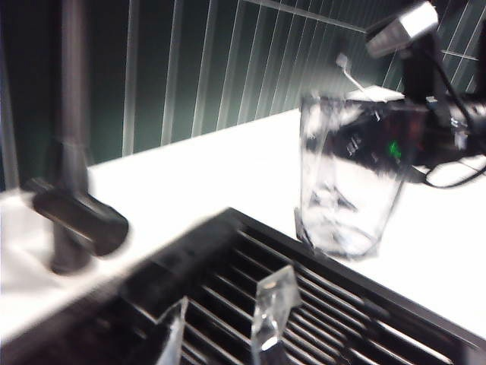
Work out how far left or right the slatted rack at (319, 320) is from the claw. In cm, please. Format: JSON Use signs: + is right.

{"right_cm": 10.0}

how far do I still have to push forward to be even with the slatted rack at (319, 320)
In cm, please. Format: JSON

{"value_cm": 25.4}

